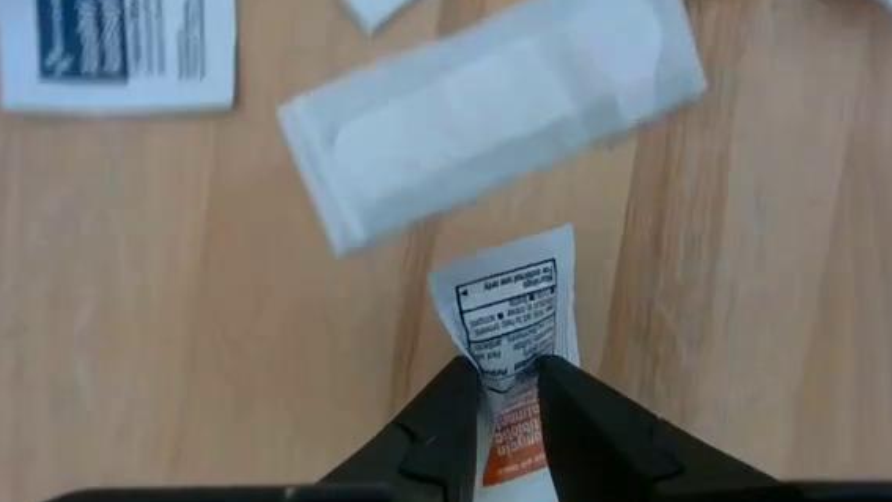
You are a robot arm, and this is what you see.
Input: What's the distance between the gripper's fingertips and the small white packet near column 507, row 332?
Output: about 1.0 centimeters
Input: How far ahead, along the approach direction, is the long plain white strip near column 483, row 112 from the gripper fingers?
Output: about 2.2 centimeters
